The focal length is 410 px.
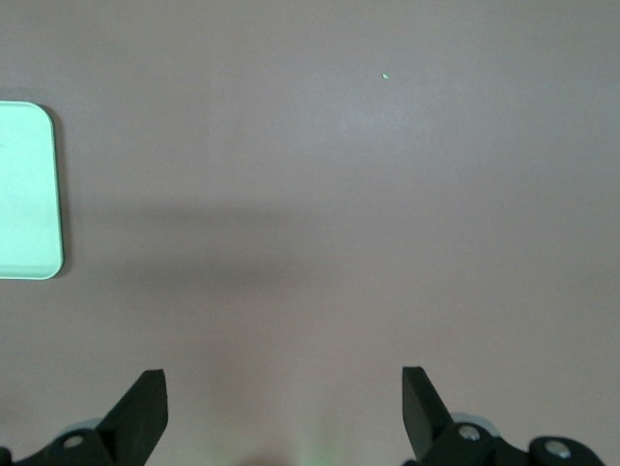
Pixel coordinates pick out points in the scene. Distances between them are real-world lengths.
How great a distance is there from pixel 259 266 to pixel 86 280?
0.277m

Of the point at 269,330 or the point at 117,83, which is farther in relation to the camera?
the point at 269,330

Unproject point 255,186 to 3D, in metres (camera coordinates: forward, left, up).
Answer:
(0.610, 0.083, 0.070)

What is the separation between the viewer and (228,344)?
66.4 centimetres

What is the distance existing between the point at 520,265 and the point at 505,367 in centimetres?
17.7

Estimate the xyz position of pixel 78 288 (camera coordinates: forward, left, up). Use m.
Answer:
(0.642, 0.369, -0.089)

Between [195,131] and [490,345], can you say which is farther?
[490,345]

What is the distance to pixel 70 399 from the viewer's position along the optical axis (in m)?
0.683

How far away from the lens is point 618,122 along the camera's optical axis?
59.4 centimetres

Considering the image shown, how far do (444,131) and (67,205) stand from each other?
1.903 feet

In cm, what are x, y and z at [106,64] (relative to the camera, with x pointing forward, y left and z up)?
(57.2, 29.1, 24.1)

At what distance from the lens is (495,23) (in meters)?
0.564

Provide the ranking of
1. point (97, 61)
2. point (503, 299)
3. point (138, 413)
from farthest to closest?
point (503, 299), point (97, 61), point (138, 413)

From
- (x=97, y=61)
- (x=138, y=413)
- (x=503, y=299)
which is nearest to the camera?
(x=138, y=413)

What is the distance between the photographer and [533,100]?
0.586 metres

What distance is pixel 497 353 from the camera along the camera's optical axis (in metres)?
0.671

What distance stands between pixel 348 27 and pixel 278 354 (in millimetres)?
512

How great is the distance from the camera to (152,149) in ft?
1.961

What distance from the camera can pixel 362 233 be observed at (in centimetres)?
62.7

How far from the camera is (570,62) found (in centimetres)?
57.5

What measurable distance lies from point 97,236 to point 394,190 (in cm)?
46.2

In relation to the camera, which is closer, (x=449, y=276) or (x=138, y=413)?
(x=138, y=413)

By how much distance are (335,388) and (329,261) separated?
22.2 centimetres
